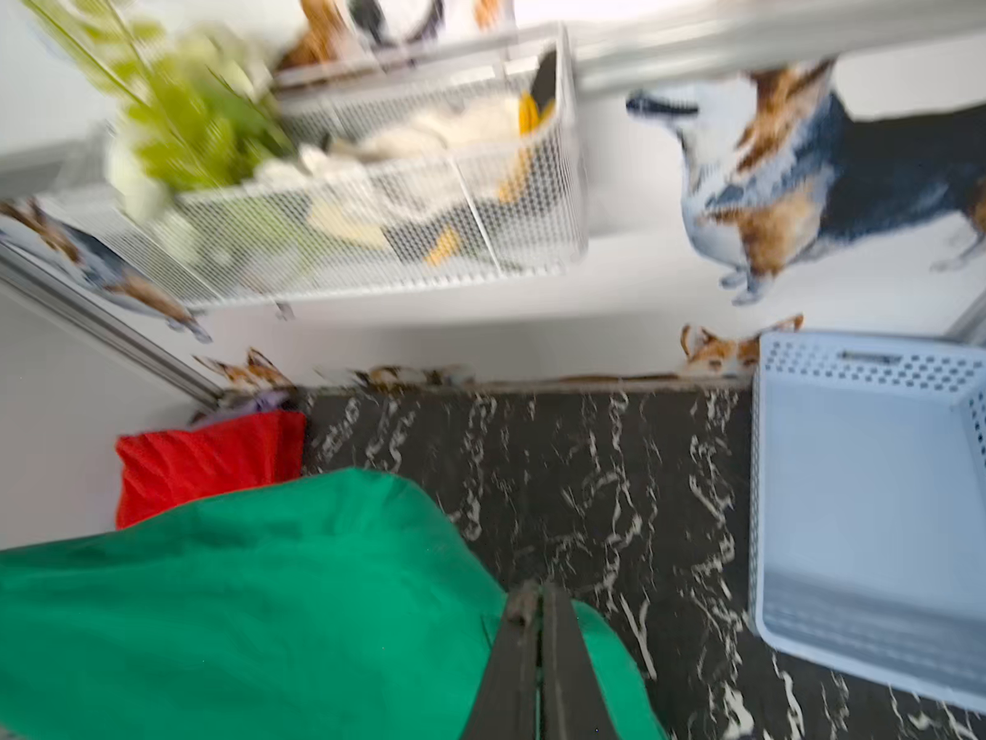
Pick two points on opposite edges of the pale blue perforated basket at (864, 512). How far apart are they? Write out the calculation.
Real size ~ 35.5 cm
Edges: (938, 699), (949, 341)
Size in pixels = sqrt((949 - 938)**2 + (699 - 341)**2) = 358 px
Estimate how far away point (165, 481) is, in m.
0.610
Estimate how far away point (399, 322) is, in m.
0.606
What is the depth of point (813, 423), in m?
0.543
